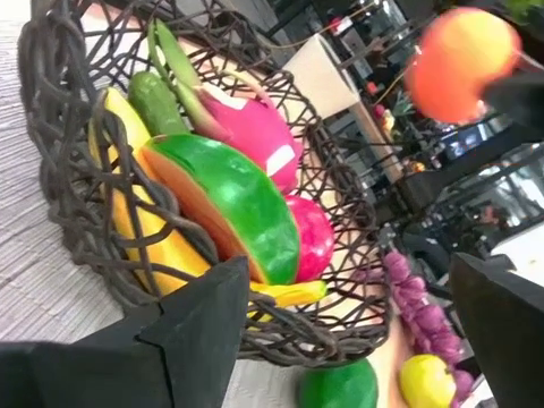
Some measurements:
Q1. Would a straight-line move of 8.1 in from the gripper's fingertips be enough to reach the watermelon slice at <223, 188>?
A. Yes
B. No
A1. A

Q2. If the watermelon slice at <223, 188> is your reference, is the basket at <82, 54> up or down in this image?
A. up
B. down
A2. A

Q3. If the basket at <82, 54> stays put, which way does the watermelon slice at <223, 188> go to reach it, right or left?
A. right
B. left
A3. B

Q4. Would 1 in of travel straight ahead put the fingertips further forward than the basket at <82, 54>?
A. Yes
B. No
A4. B

